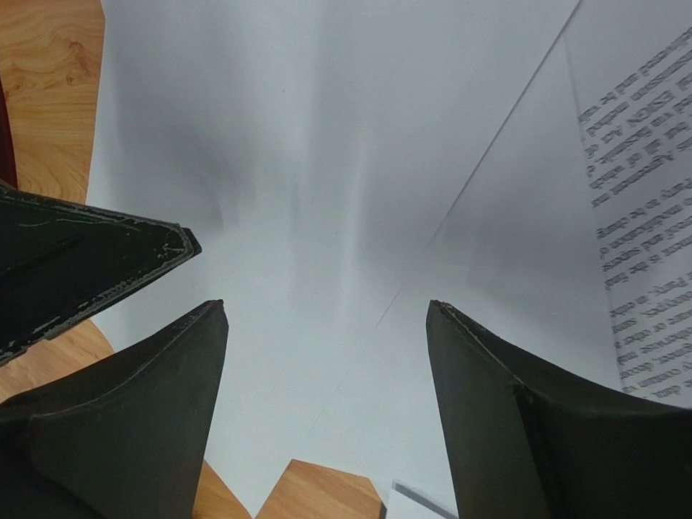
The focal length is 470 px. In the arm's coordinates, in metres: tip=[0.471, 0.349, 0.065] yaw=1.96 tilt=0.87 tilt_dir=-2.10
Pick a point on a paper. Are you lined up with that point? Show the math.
Paper: at (682, 69)
Spot straight below the gripper: (387, 282)
Offset right in the picture ≈ 0.085 m
Offset up in the picture ≈ 0.069 m
Picture right, in the arm's axes = (cos(yaw), sin(yaw)) = (cos(1.96), sin(1.96)) = (-0.379, 0.925)
Picture up, in the arm's axes = (-sin(yaw), cos(yaw)) = (-0.925, -0.379)
Move = offset right × picture right + offset up × picture up = 0.085 × (-0.379, 0.925) + 0.069 × (-0.925, -0.379) = (-0.096, 0.052) m
Goal = tip + move = (0.471, 0.349) + (-0.096, 0.052) = (0.375, 0.401) m
Length of the move = √((-0.096)² + 0.052²) = 0.109 m
Lined up (within 0.02 m)? 0.109 ≥ 0.02, so no
